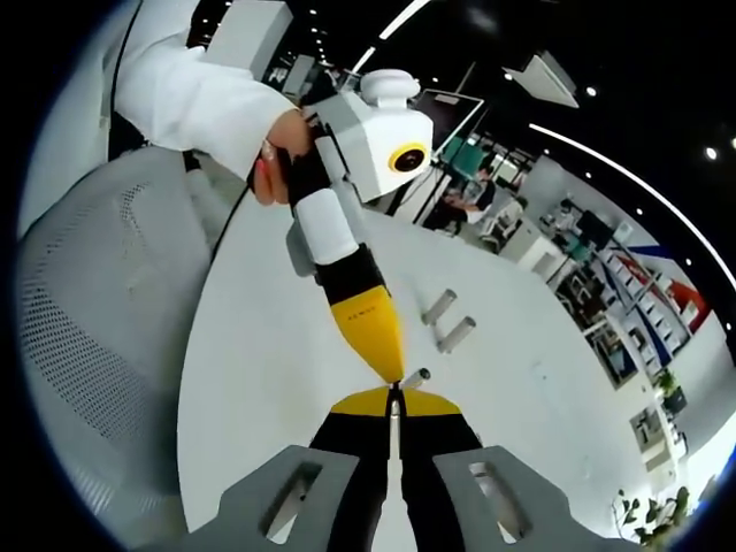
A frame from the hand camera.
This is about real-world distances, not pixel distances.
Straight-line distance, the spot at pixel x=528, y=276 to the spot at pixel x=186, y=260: one hundred seven centimetres.
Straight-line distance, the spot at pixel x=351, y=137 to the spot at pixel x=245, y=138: eight centimetres.
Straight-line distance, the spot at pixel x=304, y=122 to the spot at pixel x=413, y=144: seven centimetres.
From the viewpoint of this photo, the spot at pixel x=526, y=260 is three hundred twenty-four centimetres away.
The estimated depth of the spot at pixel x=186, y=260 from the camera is twenty-one centimetres.
